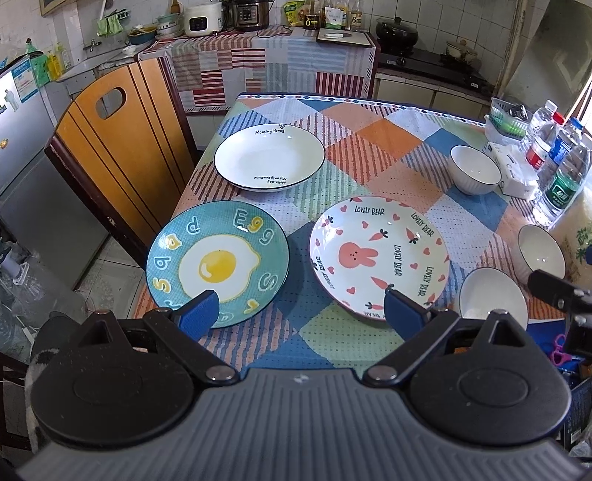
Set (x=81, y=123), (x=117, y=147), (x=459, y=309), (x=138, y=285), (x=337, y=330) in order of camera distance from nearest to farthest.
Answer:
(x=459, y=309) < (x=337, y=330) < (x=81, y=123) < (x=117, y=147) < (x=138, y=285)

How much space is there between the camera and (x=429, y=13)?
47.58 inches

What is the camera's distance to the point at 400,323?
117 mm

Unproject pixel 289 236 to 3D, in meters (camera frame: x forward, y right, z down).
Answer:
(0.413, -0.015, 0.012)

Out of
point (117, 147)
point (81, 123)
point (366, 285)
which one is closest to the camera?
point (366, 285)

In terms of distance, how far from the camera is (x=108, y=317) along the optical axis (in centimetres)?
7.5

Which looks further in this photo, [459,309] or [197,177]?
[197,177]

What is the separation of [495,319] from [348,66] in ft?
4.811

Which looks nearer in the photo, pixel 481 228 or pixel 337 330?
pixel 337 330

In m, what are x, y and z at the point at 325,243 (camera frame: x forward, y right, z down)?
(0.387, 0.037, 0.021)

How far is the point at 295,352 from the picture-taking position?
0.999 ft

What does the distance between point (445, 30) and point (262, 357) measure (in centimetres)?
201.8

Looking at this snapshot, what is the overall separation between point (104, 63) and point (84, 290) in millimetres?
1387

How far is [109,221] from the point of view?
0.469 metres

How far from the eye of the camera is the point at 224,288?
348mm

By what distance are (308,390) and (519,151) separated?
2.424 feet

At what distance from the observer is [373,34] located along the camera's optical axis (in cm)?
137.6

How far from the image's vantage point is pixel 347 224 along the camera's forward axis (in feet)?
1.357

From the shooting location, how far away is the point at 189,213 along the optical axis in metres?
0.400

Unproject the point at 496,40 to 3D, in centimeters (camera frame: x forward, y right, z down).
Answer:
(107.7, 123.5, -117.5)

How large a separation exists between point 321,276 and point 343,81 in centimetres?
130.2

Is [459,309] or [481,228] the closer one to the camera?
[459,309]

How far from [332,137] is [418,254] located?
32.6 centimetres
